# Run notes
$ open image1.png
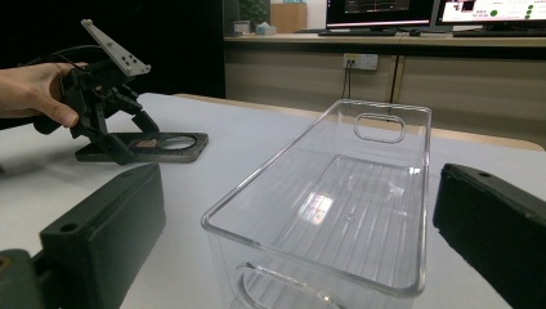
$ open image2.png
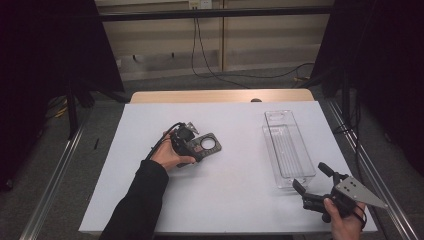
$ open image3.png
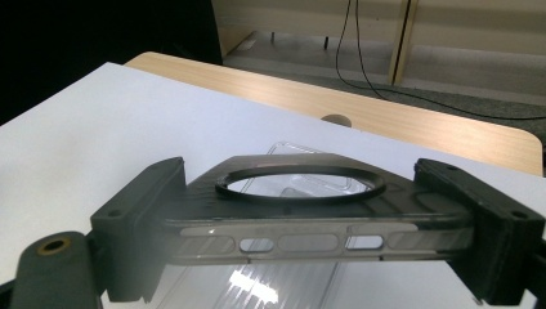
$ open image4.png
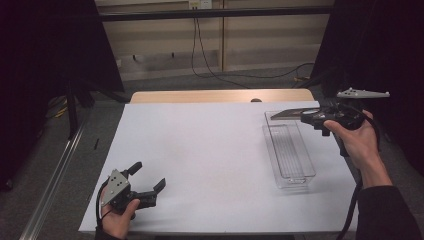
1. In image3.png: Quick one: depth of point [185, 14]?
~137.0 cm
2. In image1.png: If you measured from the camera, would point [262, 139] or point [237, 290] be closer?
point [237, 290]
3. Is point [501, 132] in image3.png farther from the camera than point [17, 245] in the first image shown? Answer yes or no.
yes
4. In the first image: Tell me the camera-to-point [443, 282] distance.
~18.7 cm
